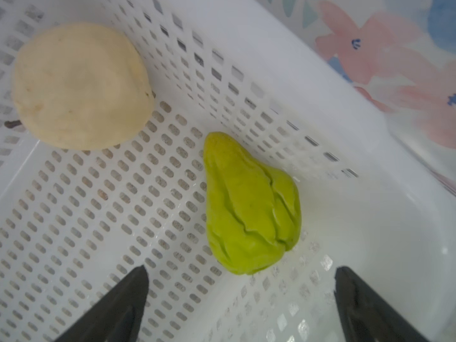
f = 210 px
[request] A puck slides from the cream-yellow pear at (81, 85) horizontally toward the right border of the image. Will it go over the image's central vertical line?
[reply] Yes.
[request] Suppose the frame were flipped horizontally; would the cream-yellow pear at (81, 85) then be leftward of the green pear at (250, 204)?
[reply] No.
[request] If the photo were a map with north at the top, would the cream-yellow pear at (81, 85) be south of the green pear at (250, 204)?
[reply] No.
